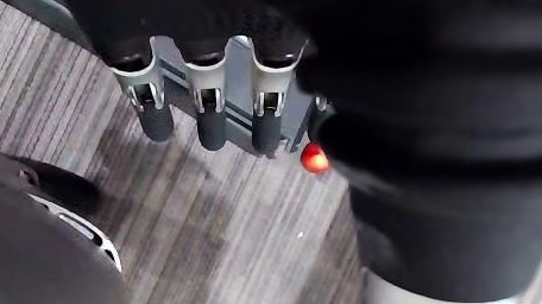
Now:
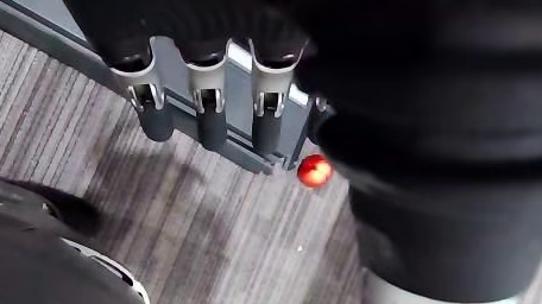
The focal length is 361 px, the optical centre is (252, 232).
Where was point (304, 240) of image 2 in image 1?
[305, 226]
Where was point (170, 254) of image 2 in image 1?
[170, 236]
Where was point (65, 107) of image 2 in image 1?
[67, 83]
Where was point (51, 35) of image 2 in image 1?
[54, 6]
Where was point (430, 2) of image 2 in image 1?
on the gripper
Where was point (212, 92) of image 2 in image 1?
on the gripper
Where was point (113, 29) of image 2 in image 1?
on the gripper
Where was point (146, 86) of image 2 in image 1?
on the gripper
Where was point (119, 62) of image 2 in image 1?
on the gripper
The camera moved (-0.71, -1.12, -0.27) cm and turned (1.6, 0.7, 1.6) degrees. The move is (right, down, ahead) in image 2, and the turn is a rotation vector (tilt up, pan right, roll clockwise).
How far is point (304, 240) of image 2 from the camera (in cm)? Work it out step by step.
Match in image 1: (305, 226)
Lens distortion: small
Without the rotation = (305, 226) rotated by (-1.6, -0.7, -1.6) degrees = (300, 235)
Parallax in y = 235 − 240 = -5 px, too small to triangulate
Depth ≈ 71.1 cm
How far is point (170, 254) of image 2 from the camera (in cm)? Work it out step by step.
Match in image 1: (170, 236)
Lens distortion: small
Without the rotation = (170, 236) rotated by (-1.6, -0.7, -1.6) degrees = (166, 248)
Parallax in y = 248 − 254 = -6 px, too small to triangulate
Depth ≈ 62.2 cm
